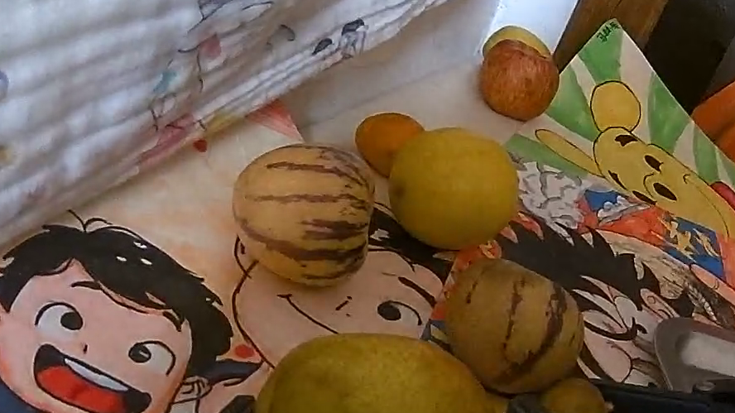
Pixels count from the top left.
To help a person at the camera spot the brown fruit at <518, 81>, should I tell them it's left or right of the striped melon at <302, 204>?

right

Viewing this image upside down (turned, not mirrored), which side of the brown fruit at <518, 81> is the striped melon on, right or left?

right

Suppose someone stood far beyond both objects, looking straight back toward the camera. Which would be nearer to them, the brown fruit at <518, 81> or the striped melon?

the brown fruit

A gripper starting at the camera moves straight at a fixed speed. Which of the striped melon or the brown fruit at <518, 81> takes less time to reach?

the striped melon

